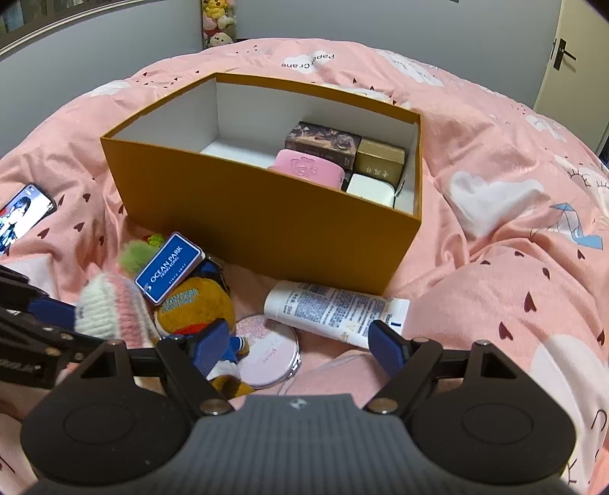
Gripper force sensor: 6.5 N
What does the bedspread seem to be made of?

Soft fabric

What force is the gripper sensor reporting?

6.5 N

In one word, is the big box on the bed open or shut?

Open

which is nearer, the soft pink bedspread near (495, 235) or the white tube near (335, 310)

white tube

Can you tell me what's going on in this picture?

A robot gripper is over a pink patterned bedspread, facing a box with a few small items inside and a plush toy, a white tube and other things lying in front of it.

